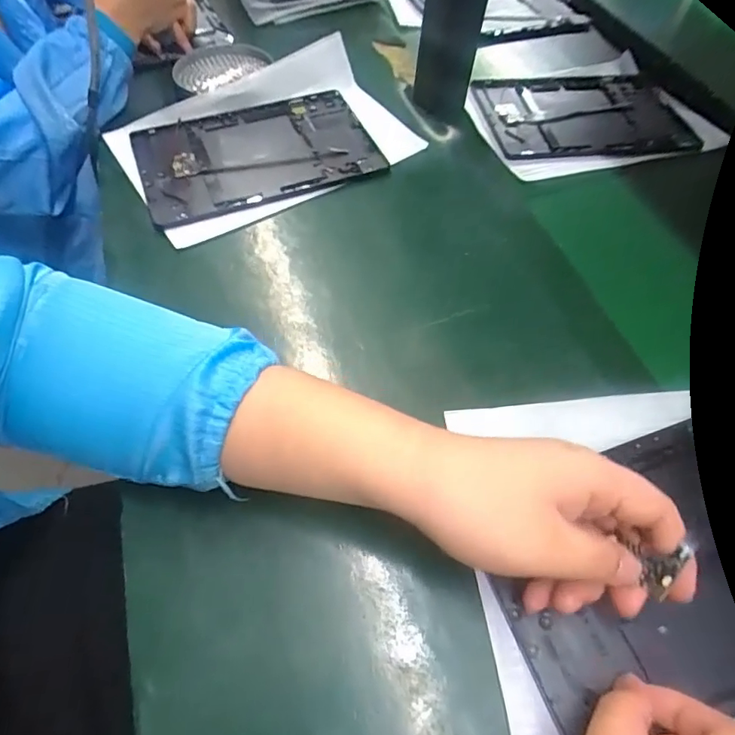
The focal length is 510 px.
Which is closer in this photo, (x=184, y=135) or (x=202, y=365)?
(x=202, y=365)

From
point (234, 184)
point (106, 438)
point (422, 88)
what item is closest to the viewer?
point (106, 438)

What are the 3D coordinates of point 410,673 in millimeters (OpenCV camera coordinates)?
(24, 171, 285)

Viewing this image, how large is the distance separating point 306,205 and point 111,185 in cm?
20.2

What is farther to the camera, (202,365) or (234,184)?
(234,184)

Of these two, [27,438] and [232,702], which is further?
[27,438]

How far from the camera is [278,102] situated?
572 millimetres

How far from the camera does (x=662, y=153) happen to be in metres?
0.58

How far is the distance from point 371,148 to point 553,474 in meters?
0.40

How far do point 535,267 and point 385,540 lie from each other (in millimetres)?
267

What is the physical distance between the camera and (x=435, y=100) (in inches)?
22.48

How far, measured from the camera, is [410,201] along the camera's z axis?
1.624ft

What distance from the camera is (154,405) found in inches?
11.30

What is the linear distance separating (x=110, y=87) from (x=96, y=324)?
13.77 inches

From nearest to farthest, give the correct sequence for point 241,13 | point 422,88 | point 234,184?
point 234,184
point 422,88
point 241,13

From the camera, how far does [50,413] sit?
0.31m

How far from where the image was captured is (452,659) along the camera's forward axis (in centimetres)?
29.0

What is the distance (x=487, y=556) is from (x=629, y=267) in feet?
1.59

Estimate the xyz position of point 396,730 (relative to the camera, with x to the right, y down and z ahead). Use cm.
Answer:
(1.5, 19.2, 27.1)

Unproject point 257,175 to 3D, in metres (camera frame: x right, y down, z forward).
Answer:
(-0.109, -0.191, 0.510)

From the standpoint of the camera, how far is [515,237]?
0.47 m

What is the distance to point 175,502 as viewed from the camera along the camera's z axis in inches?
12.66

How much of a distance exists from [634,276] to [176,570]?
0.58m
